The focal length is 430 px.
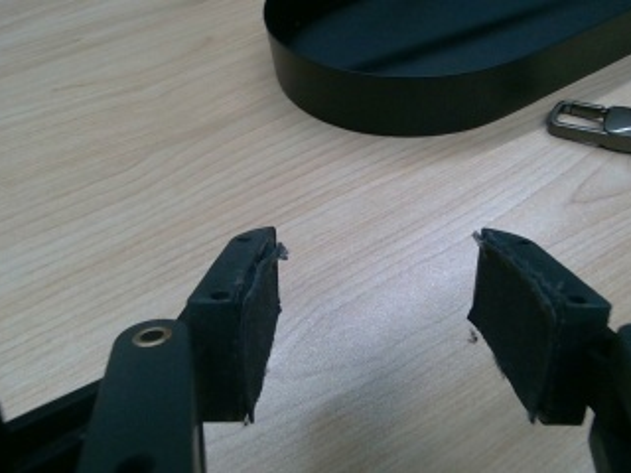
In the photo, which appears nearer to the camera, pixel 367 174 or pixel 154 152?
pixel 367 174

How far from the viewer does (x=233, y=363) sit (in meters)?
0.07

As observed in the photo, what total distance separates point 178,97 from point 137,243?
10.1 centimetres

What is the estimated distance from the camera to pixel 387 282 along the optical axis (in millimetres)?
150

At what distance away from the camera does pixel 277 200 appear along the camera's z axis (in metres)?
0.18

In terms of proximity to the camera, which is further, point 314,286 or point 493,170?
point 493,170

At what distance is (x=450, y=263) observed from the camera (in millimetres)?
151

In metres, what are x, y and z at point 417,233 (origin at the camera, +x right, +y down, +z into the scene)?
(0.039, -0.001, 0.161)

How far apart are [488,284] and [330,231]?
8.2cm

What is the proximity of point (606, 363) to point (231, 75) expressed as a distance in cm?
23.1

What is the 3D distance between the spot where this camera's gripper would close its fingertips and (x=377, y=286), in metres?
0.04

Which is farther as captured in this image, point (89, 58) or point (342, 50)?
point (89, 58)

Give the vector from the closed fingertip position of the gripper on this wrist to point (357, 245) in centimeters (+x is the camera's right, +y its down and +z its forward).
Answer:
(0.0, -0.3, 4.9)

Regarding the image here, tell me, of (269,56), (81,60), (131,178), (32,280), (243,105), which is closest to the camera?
(32,280)

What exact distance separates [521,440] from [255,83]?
20.7 cm

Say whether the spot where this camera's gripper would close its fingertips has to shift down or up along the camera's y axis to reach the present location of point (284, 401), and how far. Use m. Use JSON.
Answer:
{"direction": "down", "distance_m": 0.043}

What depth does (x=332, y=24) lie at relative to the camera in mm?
262

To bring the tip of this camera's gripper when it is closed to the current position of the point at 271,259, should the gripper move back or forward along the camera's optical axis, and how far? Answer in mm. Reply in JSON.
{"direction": "back", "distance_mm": 18}

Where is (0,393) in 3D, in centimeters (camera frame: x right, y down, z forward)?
(-10.1, 5.1, 14.2)

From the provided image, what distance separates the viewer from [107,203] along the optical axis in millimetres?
191

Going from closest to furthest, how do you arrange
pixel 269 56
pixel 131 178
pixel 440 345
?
pixel 440 345, pixel 131 178, pixel 269 56

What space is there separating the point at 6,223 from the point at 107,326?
8.1cm

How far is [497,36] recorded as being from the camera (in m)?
0.24

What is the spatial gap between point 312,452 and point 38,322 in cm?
11.0

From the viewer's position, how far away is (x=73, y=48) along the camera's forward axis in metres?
0.29

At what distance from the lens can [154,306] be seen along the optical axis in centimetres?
15.5

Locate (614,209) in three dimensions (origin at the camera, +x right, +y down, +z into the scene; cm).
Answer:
(11.4, -1.0, 15.7)
